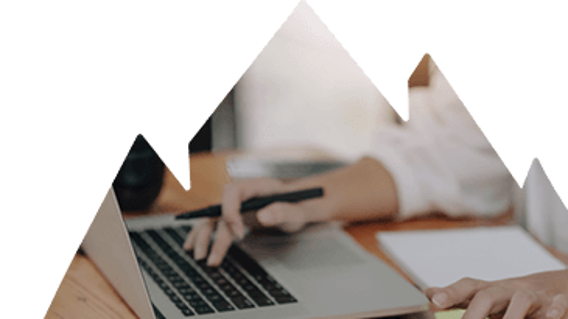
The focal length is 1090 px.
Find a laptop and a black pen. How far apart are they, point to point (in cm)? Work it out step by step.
Laptop: pixel (241, 277), depth ≈ 107.9 cm
Black pen: pixel (255, 203), depth ≈ 117.3 cm
Offset in the image plane ≈ 7.6 cm
Depth offset = 117.3 - 107.9 = 9.4 cm
Distance = √(offset in the image plane² + depth offset²) = √(7.6² + 9.4²) = 12.1 cm
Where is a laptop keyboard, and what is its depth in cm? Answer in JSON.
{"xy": [203, 277], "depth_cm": 107.5}
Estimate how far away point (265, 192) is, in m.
1.21
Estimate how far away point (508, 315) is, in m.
0.90
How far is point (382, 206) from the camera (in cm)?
131.6
